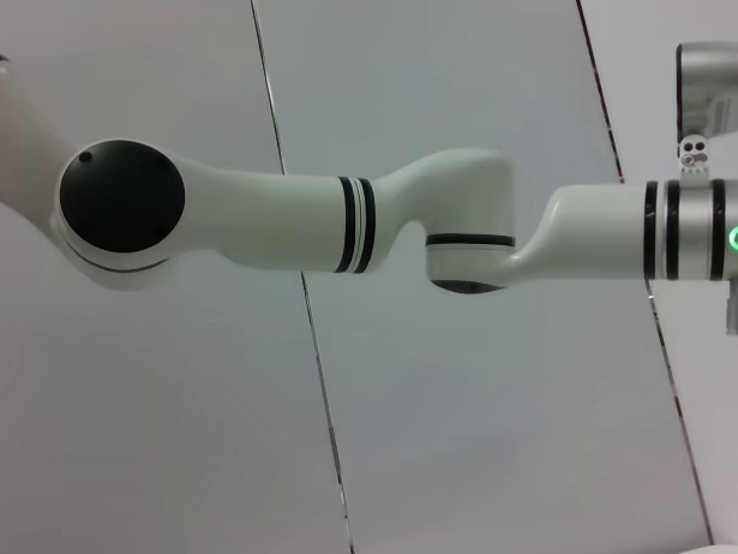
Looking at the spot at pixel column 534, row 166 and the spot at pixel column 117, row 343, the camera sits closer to the spot at pixel column 117, row 343.
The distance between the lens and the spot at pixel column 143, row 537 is 727 millimetres.
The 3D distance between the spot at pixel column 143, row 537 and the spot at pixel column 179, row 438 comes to 100 millimetres.
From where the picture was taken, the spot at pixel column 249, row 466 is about 761 millimetres away.
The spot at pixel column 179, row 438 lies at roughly 749 millimetres from the camera.
